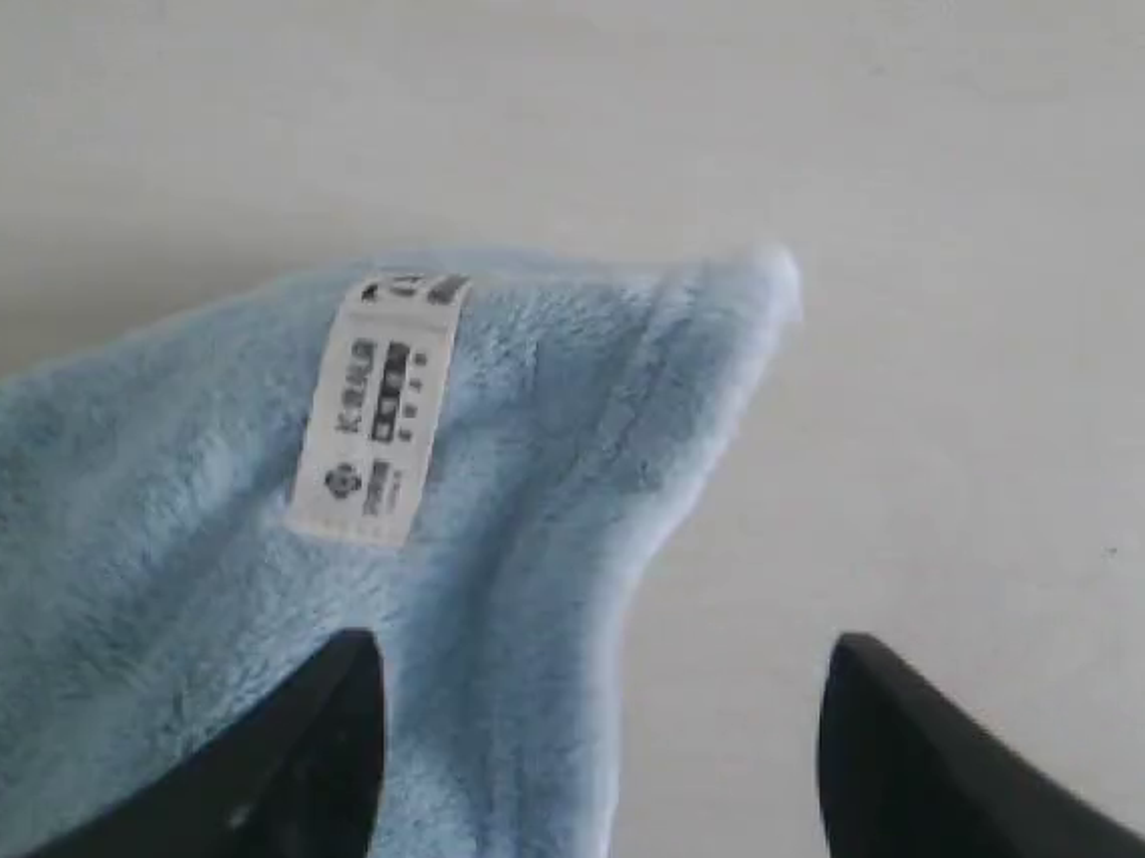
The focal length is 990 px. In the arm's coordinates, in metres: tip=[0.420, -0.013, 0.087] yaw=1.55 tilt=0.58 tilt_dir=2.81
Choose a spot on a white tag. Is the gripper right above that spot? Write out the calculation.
White tag: at (378, 414)
Spot straight below the gripper: (515, 673)
Gap right in the picture ~ -0.031 m
Gap up in the picture ~ 0.051 m
Picture right, in the arm's axes = (cos(yaw), sin(yaw)) = (cos(1.55), sin(1.55)) = (0.021, 1.000)
Picture up, in the arm's axes = (-sin(yaw), cos(yaw)) = (-1.000, 0.021)
Move = gap right * picture right + gap up * picture up = -0.031 * (0.021, 1.000) + 0.051 * (-1.000, 0.021) = (-0.052, -0.030) m
New position = tip + move = (0.420, -0.013) + (-0.052, -0.030) = (0.368, -0.043) m
Distance to move = sqrt((-0.052)**2 + (-0.030)**2) = 0.060 m
Lined up (within 0.02 m)? 0.060 >= 0.02, so no
